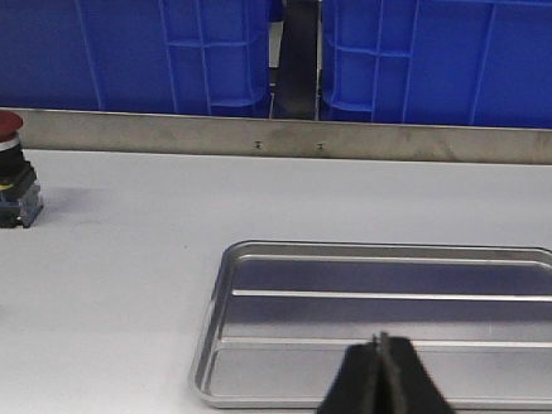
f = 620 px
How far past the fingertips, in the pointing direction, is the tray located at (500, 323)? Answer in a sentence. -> For the fingertips to be even with the tray located at (500, 323), the arm must advance 0.243 m.
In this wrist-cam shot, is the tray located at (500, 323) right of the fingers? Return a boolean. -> true
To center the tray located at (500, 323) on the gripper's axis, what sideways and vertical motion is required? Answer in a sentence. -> In the tool frame, pointing the fingers straight at the tray located at (500, 323) calls for a shift of 0.077 m to the right and 0.127 m down.
